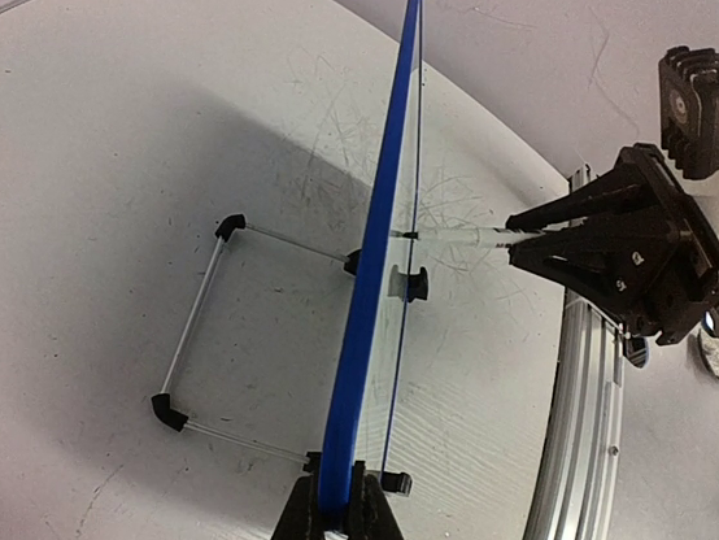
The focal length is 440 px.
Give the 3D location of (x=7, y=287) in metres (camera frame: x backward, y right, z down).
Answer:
(-0.220, -0.224, 0.012)

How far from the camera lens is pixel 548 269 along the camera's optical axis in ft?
0.684

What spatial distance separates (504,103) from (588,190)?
1.662 feet

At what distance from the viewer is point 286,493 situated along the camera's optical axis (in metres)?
0.249

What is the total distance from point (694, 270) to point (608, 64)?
1.699 ft

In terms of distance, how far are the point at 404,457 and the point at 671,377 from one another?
0.503 m

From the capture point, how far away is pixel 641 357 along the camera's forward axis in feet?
1.650

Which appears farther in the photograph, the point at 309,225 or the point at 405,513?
the point at 309,225

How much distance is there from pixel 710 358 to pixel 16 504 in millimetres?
917

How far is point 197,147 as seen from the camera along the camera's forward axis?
0.344m

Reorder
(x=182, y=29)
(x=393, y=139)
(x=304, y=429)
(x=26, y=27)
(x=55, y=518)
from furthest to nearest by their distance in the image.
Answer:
(x=182, y=29)
(x=26, y=27)
(x=304, y=429)
(x=55, y=518)
(x=393, y=139)

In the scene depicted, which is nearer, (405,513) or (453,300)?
(405,513)

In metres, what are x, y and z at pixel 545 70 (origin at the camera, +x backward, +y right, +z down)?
(-0.585, 0.285, -0.300)

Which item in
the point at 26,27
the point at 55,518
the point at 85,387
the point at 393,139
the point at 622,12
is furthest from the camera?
the point at 622,12

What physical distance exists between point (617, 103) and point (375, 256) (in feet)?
2.185

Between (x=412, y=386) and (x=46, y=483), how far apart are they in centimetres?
26.3

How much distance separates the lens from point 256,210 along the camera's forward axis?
1.120 feet

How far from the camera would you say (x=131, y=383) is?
0.237 m

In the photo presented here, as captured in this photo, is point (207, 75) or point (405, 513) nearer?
point (405, 513)

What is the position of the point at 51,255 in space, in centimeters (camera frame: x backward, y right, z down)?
(-24.4, -20.4, -1.0)

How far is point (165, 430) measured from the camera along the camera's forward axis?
9.19 inches

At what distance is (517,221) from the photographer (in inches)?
8.23

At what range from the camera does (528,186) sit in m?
0.577
